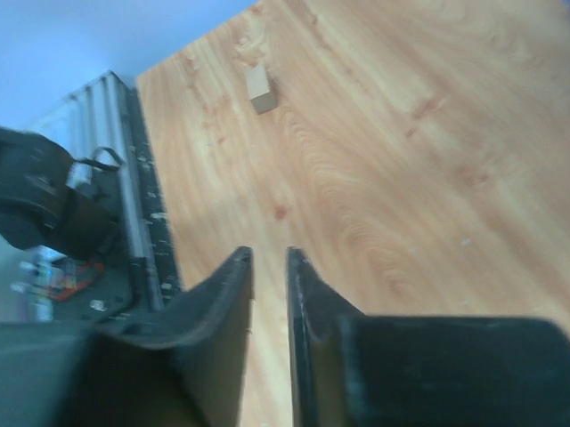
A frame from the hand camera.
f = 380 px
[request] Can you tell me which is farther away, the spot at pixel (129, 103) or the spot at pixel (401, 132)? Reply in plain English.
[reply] Between the spot at pixel (129, 103) and the spot at pixel (401, 132), the one lying at greater depth is the spot at pixel (129, 103).
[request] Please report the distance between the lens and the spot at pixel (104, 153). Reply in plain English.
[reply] The spot at pixel (104, 153) is at a depth of 49.9 cm.
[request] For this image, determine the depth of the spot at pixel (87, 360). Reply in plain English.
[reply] The spot at pixel (87, 360) is at a depth of 3.4 cm.
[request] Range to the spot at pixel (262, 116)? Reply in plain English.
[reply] The camera sees the spot at pixel (262, 116) at a depth of 43.6 cm.
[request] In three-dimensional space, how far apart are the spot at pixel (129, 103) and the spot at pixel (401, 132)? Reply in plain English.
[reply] In the real scene, the spot at pixel (129, 103) and the spot at pixel (401, 132) are separated by 40.1 cm, point to point.
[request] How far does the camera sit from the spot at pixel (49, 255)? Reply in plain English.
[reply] The camera depth at the spot at pixel (49, 255) is 44.4 cm.
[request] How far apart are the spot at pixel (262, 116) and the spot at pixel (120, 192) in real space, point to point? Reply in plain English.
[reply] The segment joining the spot at pixel (262, 116) and the spot at pixel (120, 192) has a length of 19.0 cm.
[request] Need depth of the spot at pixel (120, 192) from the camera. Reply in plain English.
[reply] From where the picture was taken, the spot at pixel (120, 192) is about 45.0 cm away.
